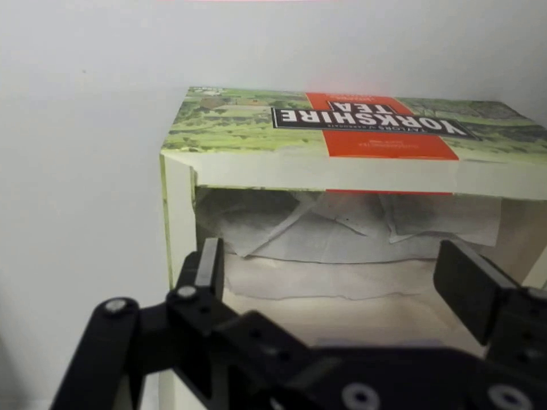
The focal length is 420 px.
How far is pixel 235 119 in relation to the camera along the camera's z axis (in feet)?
0.833

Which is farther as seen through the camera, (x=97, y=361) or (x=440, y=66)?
(x=440, y=66)

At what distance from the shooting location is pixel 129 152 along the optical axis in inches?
13.56

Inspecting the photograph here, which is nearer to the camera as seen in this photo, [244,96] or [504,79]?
[244,96]

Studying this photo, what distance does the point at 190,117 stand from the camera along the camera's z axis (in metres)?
0.255

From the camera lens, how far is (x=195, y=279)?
0.123m

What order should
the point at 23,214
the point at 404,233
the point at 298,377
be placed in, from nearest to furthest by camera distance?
the point at 298,377
the point at 404,233
the point at 23,214

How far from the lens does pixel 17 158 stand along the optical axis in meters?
0.344

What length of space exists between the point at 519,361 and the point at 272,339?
52mm

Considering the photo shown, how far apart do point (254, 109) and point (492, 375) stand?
219 mm

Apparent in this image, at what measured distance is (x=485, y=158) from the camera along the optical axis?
225 millimetres

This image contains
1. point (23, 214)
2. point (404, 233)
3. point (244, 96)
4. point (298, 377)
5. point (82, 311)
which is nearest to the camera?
point (298, 377)

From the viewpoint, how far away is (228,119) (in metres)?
0.254

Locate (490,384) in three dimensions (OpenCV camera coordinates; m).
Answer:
(0.043, 0.035, 0.084)

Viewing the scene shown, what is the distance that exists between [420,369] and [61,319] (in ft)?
1.493

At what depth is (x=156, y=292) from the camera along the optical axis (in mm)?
436

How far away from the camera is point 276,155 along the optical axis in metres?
0.214

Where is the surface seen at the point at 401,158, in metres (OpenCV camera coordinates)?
(0.066, -0.024, 0.218)

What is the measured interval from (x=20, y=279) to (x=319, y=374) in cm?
43.2

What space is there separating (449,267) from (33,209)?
1.166 feet

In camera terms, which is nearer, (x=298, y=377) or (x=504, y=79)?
(x=298, y=377)

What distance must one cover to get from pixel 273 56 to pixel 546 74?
0.207m

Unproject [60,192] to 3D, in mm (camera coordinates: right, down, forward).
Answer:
(-188, -11, 363)
